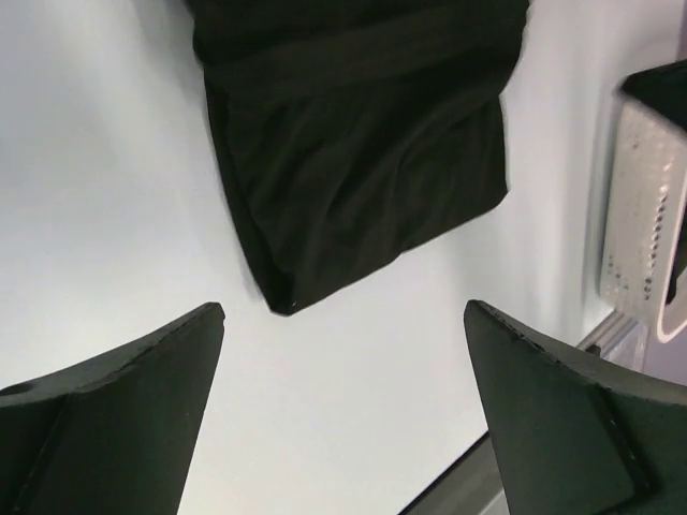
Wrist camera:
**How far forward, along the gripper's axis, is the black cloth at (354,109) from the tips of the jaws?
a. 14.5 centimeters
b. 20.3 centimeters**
a

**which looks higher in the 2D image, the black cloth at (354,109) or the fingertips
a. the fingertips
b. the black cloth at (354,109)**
b

